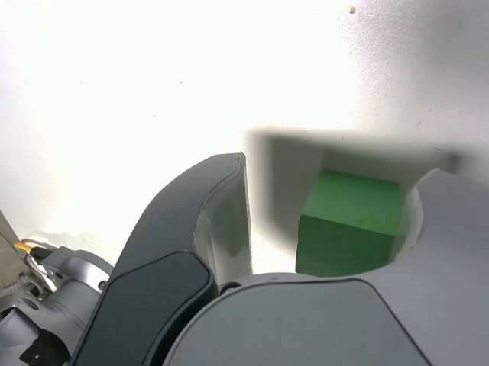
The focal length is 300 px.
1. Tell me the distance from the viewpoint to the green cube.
12.3 cm or so.
